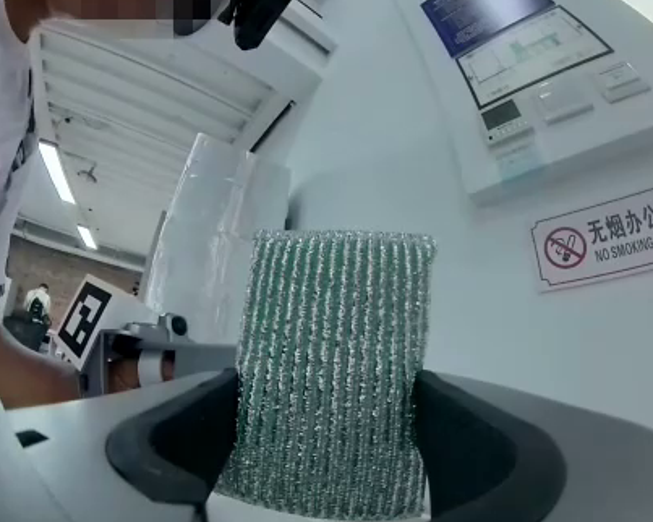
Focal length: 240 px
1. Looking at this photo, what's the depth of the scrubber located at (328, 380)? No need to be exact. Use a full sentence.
The depth at the scrubber located at (328, 380) is 88 millimeters.
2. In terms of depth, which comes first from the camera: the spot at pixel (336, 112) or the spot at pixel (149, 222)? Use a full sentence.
Out of the spot at pixel (336, 112) and the spot at pixel (149, 222), closest to the camera is the spot at pixel (336, 112).
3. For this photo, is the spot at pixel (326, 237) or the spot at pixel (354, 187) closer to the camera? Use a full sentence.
Out of the spot at pixel (326, 237) and the spot at pixel (354, 187), closest to the camera is the spot at pixel (326, 237).
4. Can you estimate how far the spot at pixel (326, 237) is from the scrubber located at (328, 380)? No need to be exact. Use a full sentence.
Measured in 3D, the distance from the scrubber located at (328, 380) to the spot at pixel (326, 237) is 57 millimeters.
